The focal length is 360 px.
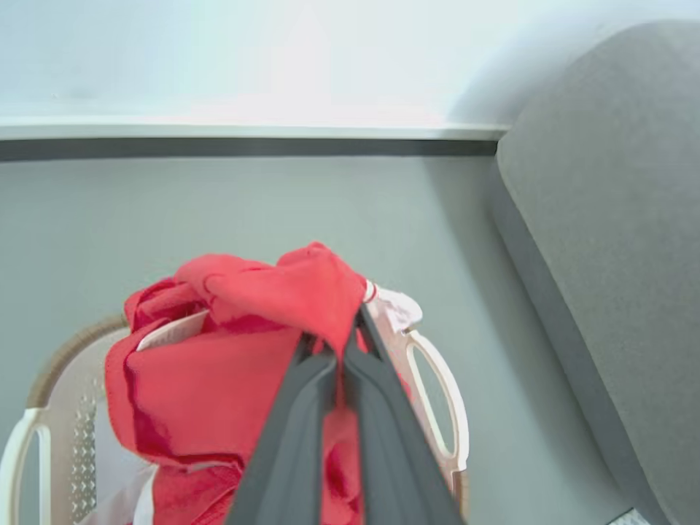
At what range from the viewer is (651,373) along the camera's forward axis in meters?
0.36

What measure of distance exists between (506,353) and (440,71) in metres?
0.41

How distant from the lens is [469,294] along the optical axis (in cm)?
55.0

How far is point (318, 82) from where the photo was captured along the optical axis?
48.2 centimetres

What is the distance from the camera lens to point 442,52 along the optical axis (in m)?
0.49

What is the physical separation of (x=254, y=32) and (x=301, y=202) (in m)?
0.22

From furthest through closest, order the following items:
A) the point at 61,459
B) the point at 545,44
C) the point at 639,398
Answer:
the point at 545,44, the point at 639,398, the point at 61,459

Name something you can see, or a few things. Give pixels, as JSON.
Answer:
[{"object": "clothing", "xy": [273, 292]}]

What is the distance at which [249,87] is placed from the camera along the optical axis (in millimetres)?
459

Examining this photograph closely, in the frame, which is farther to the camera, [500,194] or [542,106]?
[500,194]

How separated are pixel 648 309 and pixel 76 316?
611 mm

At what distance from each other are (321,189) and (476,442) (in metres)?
0.42

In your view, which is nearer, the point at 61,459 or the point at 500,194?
the point at 61,459

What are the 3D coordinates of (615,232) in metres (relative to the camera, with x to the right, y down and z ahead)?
(0.283, -0.031, 0.387)

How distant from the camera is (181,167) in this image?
20.17 inches

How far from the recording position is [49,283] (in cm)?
38.7

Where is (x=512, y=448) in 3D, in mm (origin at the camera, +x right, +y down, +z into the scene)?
(206, 236, 446)

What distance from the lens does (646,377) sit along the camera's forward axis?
1.198 ft
